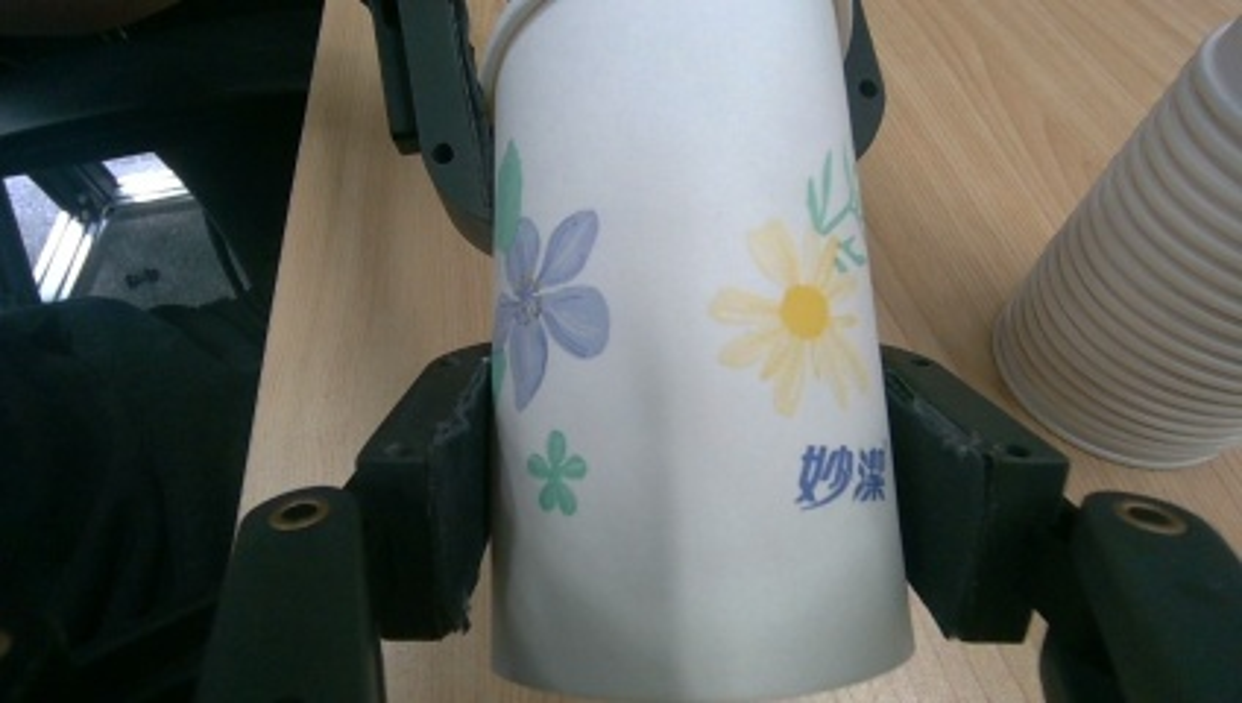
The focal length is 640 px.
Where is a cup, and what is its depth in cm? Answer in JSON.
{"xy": [689, 364], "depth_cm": 6.9}
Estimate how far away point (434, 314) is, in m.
0.234
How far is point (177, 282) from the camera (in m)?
1.114
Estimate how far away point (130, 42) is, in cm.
38.2
